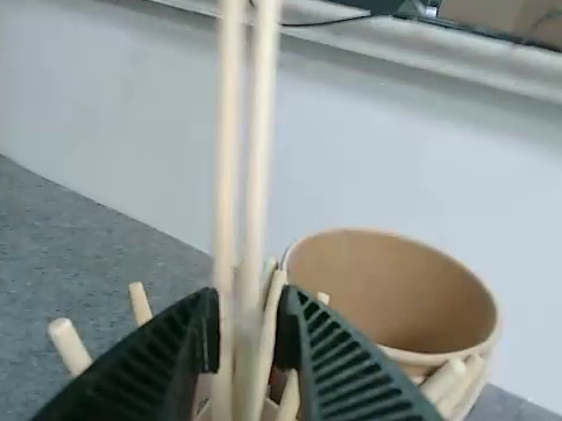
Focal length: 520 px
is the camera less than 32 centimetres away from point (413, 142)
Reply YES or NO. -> NO
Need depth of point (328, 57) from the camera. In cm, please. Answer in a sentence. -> The camera is 46.1 centimetres from point (328, 57).
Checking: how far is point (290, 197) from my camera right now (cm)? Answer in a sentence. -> That's 52.6 centimetres.
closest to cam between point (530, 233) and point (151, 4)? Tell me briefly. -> Point (530, 233), it seems.
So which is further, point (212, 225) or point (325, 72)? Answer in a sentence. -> Point (212, 225), it's more distant.
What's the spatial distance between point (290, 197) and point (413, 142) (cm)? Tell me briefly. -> ~13.5 centimetres
